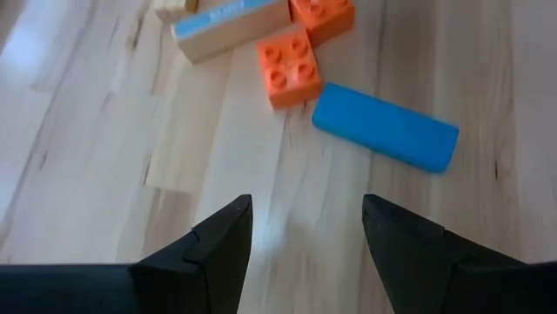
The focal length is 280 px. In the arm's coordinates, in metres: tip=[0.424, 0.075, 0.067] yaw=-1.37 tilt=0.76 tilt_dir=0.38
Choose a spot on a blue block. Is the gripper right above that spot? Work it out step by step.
Blue block: at (385, 138)
Going straight down, the gripper lands at: (315, 229)
Offset right in the picture ~ 0.041 m
Offset up in the picture ~ 0.045 m
Picture right, in the arm's axes = (cos(yaw), sin(yaw)) = (cos(-1.37), sin(-1.37)) = (0.199, -0.980)
Picture up, in the arm's axes = (-sin(yaw), cos(yaw)) = (0.980, 0.199)
Move = offset right * picture right + offset up * picture up = 0.041 * (0.199, -0.980) + 0.045 * (0.980, 0.199) = (0.052, -0.031) m
Target = tip + move = (0.424, 0.075) + (0.052, -0.031) = (0.476, 0.044) m
Length of the move = sqrt(0.052**2 + (-0.031)**2) = 0.061 m
Lined up (within 0.02 m)? 0.061 >= 0.02, so no
